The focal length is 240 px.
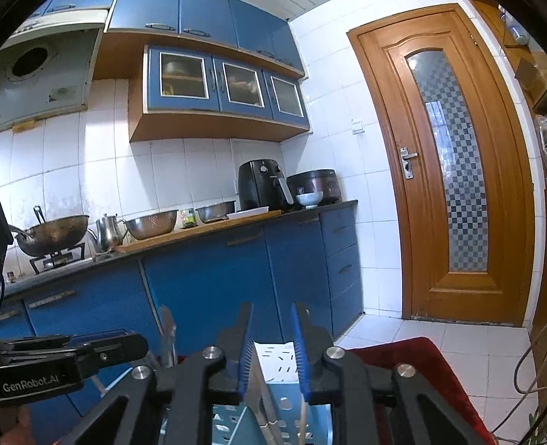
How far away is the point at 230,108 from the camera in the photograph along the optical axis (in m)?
1.085

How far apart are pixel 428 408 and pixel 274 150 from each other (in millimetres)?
1798

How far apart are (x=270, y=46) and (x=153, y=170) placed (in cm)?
108.5

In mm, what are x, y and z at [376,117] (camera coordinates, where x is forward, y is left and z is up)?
(1242, -621, 657)

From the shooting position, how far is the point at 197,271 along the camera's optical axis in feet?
2.279

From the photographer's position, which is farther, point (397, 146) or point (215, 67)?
point (397, 146)

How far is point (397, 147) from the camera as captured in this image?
3.906 feet

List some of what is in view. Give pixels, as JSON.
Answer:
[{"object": "chopstick", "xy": [302, 432]}]

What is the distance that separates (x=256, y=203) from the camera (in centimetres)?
117.6

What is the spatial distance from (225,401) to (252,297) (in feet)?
2.654

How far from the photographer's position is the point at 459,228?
1.004 m

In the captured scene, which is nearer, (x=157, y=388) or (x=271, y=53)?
(x=157, y=388)

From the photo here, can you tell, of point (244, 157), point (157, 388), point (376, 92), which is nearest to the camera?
point (157, 388)

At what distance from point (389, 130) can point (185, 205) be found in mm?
1238

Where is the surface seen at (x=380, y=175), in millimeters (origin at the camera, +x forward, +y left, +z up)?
(1302, -641, 295)

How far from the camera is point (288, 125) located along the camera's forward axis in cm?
140.6

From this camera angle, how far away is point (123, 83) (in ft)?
3.159

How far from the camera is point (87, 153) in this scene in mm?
843
